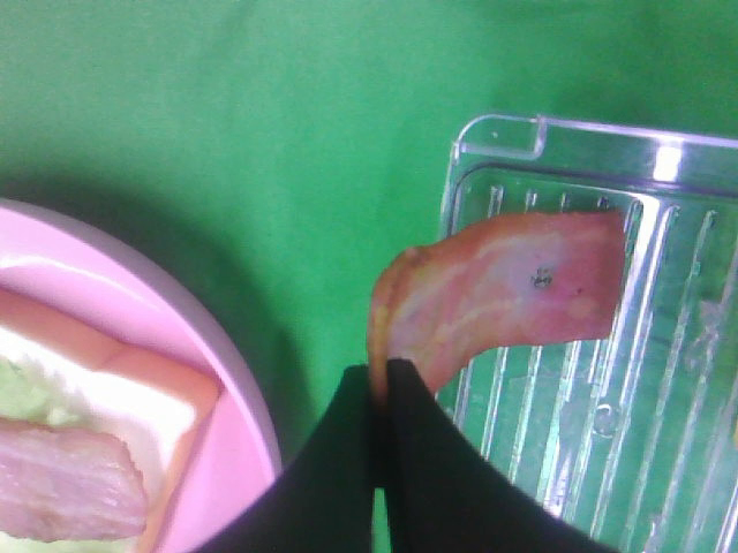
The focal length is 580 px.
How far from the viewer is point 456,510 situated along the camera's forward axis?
0.068 m

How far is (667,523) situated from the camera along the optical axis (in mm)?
207

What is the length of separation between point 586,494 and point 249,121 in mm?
178

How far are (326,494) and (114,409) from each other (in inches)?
5.80

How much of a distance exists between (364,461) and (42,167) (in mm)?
181

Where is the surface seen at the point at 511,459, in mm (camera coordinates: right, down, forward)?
(51, 74, 210)

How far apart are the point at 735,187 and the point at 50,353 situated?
0.226 m

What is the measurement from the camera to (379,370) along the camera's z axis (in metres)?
0.112

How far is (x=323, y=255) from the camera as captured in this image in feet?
0.664

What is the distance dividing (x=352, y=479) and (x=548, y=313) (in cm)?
11.5

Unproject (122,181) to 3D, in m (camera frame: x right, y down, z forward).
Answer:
(-0.087, -0.026, 0.205)

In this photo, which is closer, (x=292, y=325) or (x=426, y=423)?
(x=426, y=423)

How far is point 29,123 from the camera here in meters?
0.204

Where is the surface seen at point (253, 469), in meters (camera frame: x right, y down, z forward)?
(-0.042, 0.078, 0.210)

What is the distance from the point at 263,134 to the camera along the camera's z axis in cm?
19.6

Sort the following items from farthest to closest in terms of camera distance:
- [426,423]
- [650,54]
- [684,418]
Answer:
[684,418] → [650,54] → [426,423]

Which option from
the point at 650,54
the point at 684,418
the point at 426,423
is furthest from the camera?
the point at 684,418

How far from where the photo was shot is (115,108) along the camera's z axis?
7.87 inches

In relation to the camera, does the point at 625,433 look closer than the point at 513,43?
No

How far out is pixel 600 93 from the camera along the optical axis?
180 mm

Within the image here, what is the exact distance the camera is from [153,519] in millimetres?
205

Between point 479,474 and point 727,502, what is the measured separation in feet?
0.581
